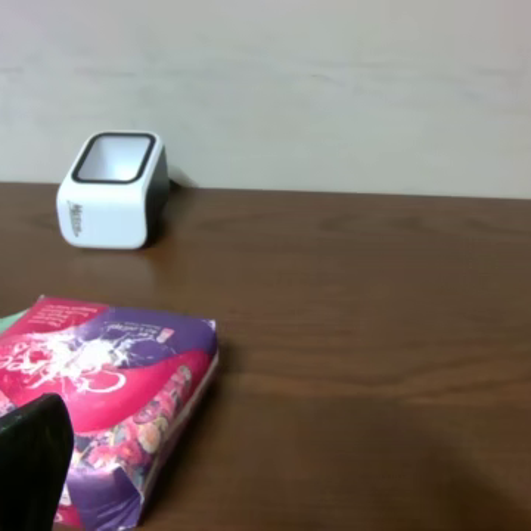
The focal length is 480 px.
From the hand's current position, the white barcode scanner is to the left.
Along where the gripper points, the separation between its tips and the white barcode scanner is 37.0 centimetres.
